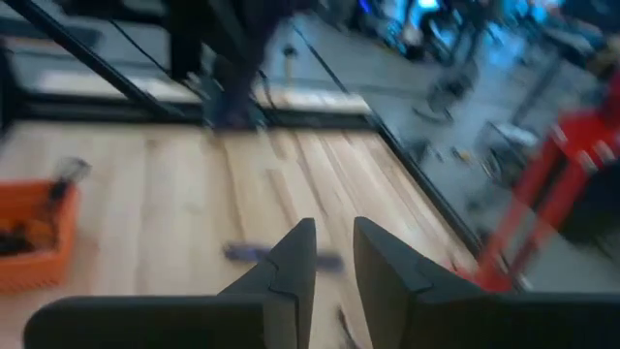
[request] I need the approach-axis distance from the fingertips to the orange bin at [33, 269]. Report lengths in centimetres. Round it. Return JSON.
[reply] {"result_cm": 16}
[request] I'm aiming for the orange bin at [33, 269]: left or right from here? Return JSON.
[reply] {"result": "left"}
[request] tell me up or down in the wrist image to point at the orange bin at [33, 269]
Return JSON.
[reply] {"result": "down"}
